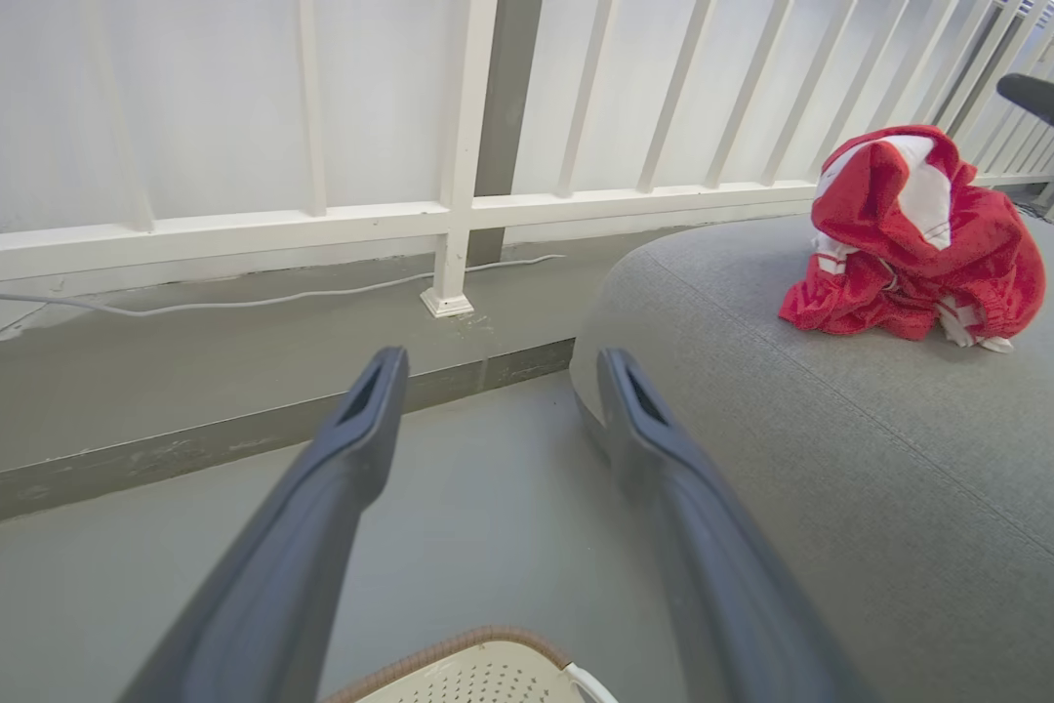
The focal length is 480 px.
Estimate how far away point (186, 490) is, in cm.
56.5
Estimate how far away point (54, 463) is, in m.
0.492
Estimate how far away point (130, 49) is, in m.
0.618
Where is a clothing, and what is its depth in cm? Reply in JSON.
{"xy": [906, 235], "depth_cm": 35.5}
